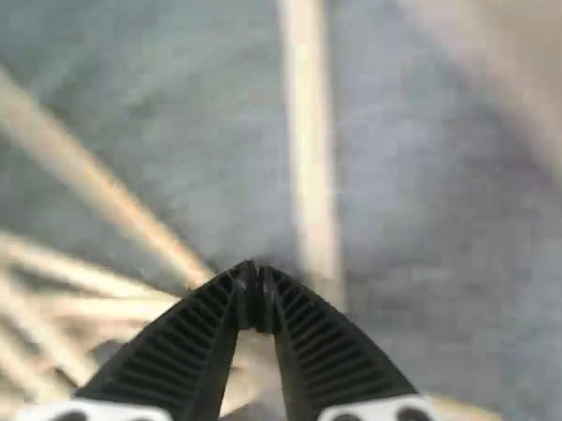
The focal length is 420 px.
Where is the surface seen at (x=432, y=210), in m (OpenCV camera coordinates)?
(0.049, 0.000, 0.135)

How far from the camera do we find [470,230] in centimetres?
13.7

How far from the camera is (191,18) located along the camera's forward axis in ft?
0.413

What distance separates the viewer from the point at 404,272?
0.454 ft

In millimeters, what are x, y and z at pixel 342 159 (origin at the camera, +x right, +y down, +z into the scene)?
(19, -16, 131)

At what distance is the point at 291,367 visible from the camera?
9.1cm

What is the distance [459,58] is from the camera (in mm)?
126

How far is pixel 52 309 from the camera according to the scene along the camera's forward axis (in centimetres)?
13.3

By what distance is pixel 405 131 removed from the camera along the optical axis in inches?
5.12

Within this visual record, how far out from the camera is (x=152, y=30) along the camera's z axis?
0.413 ft

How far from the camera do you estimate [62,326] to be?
0.135 meters

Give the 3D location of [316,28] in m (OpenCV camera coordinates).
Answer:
(0.011, -0.054, 0.125)

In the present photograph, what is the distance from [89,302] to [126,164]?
45 millimetres

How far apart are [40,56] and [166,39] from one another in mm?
37

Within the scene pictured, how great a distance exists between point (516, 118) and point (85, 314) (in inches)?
5.86

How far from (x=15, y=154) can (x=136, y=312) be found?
6.2 cm

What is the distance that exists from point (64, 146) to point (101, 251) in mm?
35

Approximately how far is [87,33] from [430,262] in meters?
0.128
